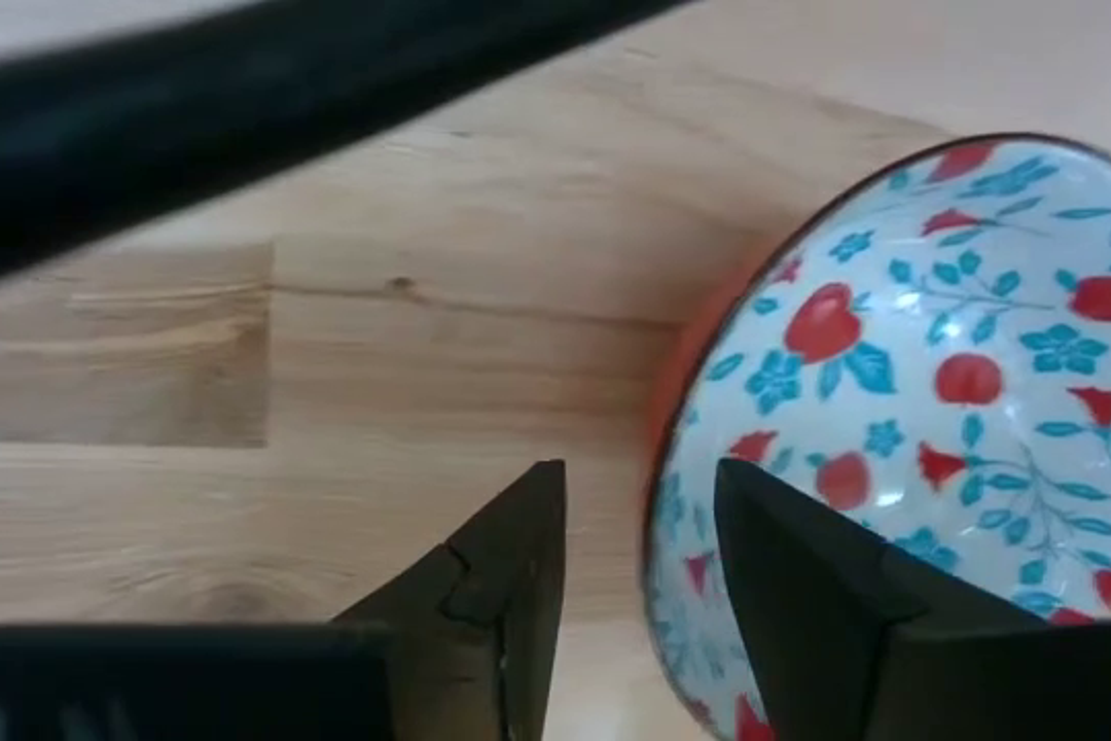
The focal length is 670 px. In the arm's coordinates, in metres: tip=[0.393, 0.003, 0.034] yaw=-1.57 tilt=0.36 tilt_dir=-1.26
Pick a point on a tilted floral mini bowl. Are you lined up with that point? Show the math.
Tilted floral mini bowl: at (935, 412)
Going straight down, the gripper lands at: (568, 420)
Offset right in the picture ≈ 0.083 m
Offset up in the picture ≈ -0.001 m
Picture right, in the arm's axes = (cos(yaw), sin(yaw)) = (cos(-1.57), sin(-1.57)) = (0.001, -1.000)
Picture up, in the arm's axes = (-sin(yaw), cos(yaw)) = (1.000, 0.001)
Move = offset right × picture right + offset up × picture up = 0.083 × (0.001, -1.000) + (-0.001) × (1.000, 0.001) = (-0.001, -0.083) m
Target = tip + move = (0.393, 0.003) + (-0.001, -0.083) = (0.392, -0.080) m
Length of the move = √((-0.001)² + (-0.083)²) = 0.083 m
Lined up (within 0.02 m)? 0.083 ≥ 0.02, so no
